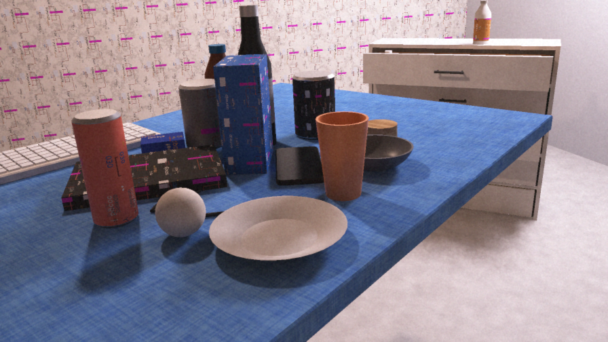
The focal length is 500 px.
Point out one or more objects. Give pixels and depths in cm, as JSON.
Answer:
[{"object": "box", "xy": [162, 142], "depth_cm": 81.9}, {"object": "book", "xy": [158, 174], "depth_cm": 70.3}, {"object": "can", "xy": [312, 100], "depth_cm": 85.5}, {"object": "ball", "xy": [180, 212], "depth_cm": 53.7}]

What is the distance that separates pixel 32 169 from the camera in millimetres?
770

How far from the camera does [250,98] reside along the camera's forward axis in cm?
70.1

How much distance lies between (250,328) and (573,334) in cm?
156.7

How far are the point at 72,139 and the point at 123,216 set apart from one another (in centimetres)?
37.6

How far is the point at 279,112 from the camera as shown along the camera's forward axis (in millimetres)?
1078

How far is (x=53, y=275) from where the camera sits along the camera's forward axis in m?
0.51

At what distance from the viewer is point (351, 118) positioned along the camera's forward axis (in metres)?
0.65

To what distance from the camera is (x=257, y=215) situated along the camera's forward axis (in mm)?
591

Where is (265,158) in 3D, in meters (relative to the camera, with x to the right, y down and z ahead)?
(-0.056, -0.018, 0.732)

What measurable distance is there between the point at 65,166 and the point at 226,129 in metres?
0.29

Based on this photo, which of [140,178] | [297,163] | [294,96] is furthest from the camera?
[294,96]

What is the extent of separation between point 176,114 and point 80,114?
53.4 centimetres

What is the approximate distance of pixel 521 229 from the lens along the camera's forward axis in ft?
7.50

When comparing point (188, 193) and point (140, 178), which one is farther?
point (140, 178)

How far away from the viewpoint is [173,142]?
2.704 feet

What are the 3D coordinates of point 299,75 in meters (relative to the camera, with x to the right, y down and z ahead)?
(-0.008, -0.165, 0.867)

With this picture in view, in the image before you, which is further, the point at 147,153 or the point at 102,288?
the point at 147,153
